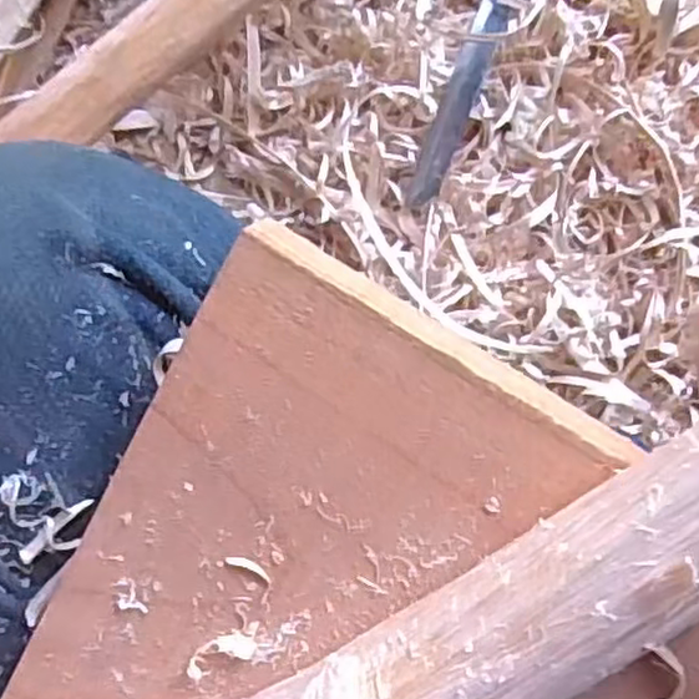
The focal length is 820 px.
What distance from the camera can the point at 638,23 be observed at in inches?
16.43

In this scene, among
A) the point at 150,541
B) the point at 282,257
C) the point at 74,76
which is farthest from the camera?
the point at 74,76

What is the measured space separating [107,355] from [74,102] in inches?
7.08

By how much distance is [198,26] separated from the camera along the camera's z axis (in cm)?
38.1

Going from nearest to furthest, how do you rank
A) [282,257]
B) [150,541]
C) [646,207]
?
[282,257] < [150,541] < [646,207]

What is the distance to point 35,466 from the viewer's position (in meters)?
0.24

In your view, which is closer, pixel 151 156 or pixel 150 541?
pixel 150 541

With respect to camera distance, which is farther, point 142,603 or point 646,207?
point 646,207

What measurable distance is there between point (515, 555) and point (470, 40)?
0.31 metres

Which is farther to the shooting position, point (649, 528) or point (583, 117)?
point (583, 117)

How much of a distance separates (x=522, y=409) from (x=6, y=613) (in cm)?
17.3

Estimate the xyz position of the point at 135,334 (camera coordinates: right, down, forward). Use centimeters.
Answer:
(-6.0, -0.3, 24.1)

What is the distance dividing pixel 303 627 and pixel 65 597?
6.6 cm

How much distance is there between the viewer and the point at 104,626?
0.753ft

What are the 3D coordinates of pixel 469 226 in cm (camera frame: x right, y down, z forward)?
(6.3, -6.2, 43.0)

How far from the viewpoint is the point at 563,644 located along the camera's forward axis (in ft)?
0.60

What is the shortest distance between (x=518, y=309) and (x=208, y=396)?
0.822ft

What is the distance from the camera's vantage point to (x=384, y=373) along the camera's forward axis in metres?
0.20

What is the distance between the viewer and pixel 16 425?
0.24 metres

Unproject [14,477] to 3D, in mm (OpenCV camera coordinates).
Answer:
(-95, 38, 241)

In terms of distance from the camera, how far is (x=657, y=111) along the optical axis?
418 millimetres

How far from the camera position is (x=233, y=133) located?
1.480 feet
